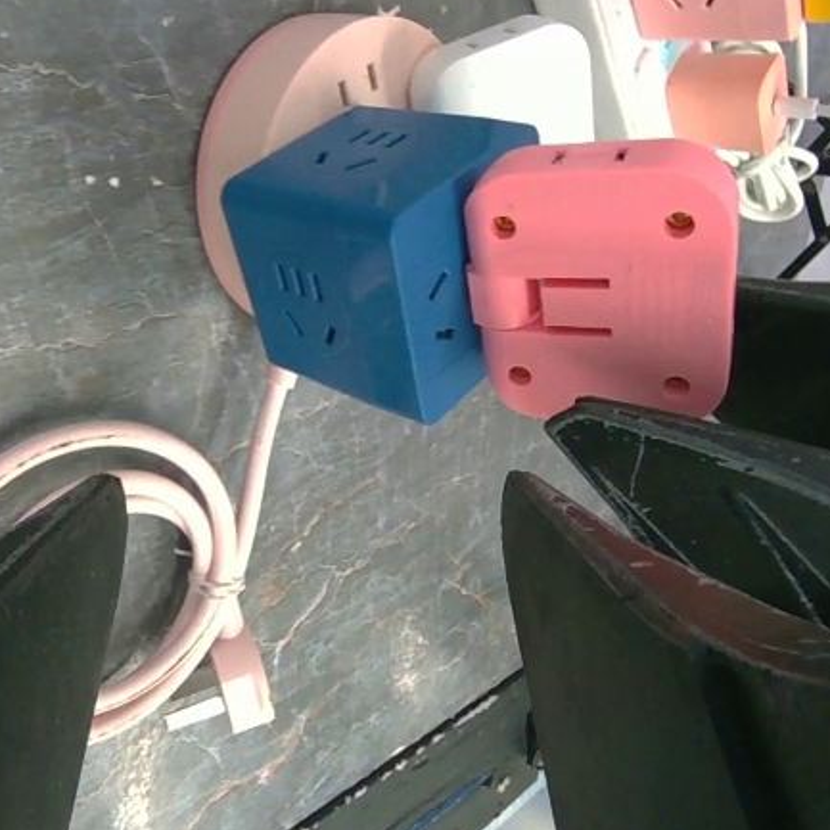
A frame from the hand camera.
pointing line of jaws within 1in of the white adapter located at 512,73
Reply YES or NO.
NO
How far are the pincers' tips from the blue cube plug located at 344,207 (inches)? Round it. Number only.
3
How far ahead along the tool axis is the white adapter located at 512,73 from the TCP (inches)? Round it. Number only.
6
